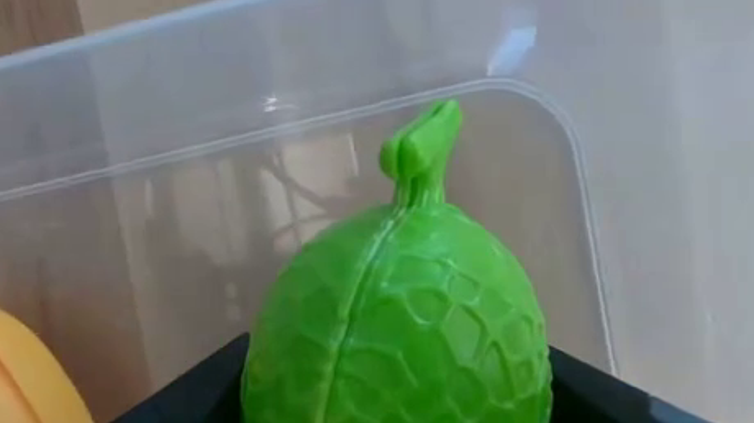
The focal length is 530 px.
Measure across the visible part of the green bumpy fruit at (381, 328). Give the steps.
Real size ≈ 4.3 cm
Edges: (253, 328), (543, 328)
Apparent size = 543 - 253 = 290 px
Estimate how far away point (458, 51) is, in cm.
12.3
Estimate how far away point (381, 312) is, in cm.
6.9
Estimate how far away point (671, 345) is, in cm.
12.5
